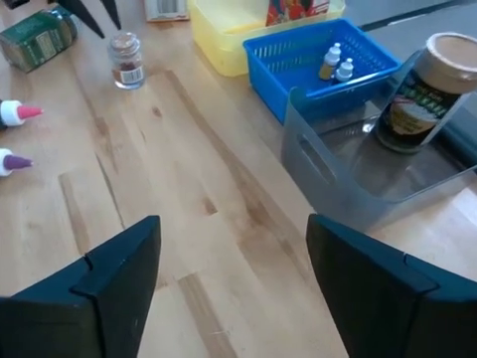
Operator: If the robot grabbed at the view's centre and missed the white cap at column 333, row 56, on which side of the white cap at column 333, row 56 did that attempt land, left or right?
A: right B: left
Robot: B
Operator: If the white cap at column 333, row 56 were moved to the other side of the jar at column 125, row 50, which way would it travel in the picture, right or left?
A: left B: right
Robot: A
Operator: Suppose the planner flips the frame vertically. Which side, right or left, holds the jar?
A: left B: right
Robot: A
